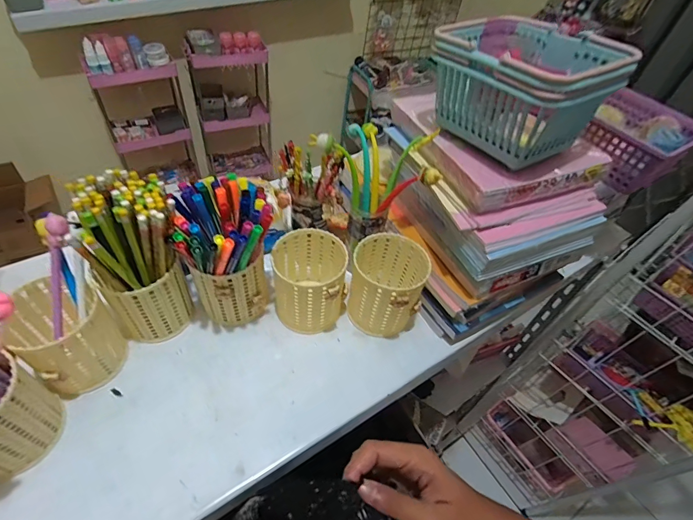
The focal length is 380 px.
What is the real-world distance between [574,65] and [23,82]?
7.803ft

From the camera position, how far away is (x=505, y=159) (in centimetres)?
39.1

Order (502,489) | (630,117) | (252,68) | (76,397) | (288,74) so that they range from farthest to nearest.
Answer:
(288,74) > (252,68) > (502,489) > (630,117) > (76,397)

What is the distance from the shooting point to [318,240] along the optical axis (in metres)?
0.46

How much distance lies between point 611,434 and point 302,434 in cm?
102.4

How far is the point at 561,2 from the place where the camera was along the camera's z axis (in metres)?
1.42

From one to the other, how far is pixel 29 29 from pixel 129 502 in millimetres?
1522

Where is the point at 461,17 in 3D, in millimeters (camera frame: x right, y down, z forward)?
(546, -1153, 1850)

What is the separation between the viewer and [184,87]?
1569 millimetres

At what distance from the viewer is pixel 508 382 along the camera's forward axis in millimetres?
1201

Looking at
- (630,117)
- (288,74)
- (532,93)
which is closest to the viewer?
(532,93)

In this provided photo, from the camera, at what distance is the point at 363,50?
1.84m

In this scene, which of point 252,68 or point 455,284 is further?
point 252,68

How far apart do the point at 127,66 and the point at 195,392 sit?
134.1cm

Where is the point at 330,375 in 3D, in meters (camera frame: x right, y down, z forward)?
(-0.019, 0.133, 0.438)

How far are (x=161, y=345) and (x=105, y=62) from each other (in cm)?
125.7

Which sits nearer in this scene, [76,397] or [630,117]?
[76,397]

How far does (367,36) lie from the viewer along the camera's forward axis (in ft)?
5.85

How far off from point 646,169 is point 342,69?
5.515ft

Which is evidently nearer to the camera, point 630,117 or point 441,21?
point 630,117

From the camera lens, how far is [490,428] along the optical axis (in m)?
1.35

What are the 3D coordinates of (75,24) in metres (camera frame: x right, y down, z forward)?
(-0.898, -0.777, 1.236)

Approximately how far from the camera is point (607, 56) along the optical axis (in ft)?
1.22
